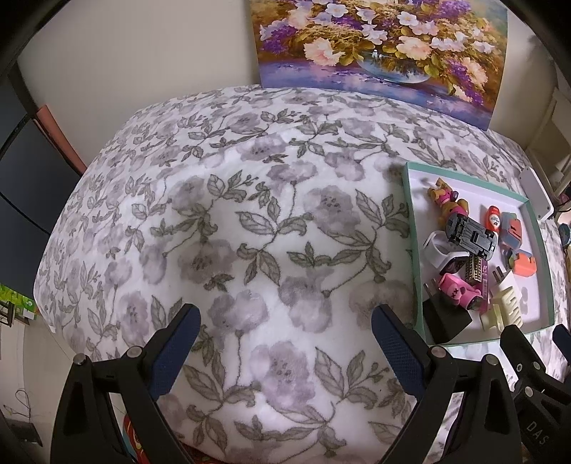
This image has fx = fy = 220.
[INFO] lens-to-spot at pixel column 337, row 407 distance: 16.6 cm
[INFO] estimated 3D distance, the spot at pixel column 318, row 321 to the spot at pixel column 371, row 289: 6.5 cm
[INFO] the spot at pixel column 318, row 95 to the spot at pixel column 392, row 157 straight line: 23.6 cm
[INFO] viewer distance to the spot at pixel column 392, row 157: 28.8 cm
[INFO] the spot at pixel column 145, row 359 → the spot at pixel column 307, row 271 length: 18.9 cm
